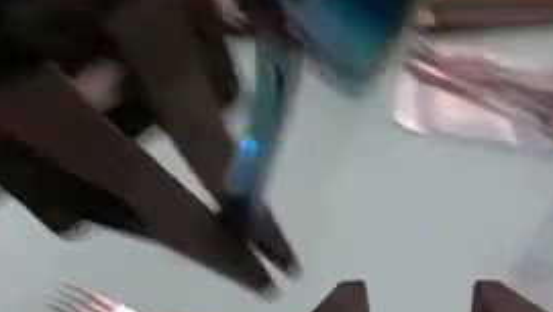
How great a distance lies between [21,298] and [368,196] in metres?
0.272

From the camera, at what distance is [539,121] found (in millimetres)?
594

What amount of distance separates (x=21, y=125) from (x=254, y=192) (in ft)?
0.209

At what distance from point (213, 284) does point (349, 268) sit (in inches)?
3.95

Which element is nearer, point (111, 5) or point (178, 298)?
point (111, 5)

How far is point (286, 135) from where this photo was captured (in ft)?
2.015

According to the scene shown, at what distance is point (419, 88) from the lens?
0.648m

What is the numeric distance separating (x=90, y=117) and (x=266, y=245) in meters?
0.058

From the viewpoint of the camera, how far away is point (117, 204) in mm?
192

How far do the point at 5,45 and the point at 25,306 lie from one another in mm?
334

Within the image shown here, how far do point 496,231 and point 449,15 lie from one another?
1.046ft

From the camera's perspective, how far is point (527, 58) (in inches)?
26.60

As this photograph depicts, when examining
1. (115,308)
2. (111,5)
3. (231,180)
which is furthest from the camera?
(115,308)

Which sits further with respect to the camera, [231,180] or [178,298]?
[178,298]

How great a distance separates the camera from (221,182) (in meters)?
0.179

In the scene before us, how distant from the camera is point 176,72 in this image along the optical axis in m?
0.192

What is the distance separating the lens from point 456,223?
507 mm

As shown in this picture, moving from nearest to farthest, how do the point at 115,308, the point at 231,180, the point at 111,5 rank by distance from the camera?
the point at 231,180
the point at 111,5
the point at 115,308

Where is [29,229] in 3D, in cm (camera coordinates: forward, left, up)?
(54.3, 19.3, -6.0)

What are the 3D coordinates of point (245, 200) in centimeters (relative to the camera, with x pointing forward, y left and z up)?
(17.5, 0.7, -1.2)

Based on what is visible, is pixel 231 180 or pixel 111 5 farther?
pixel 111 5

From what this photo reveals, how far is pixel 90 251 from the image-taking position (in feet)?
1.704

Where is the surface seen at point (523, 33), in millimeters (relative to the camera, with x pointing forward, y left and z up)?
(716, -273, 135)
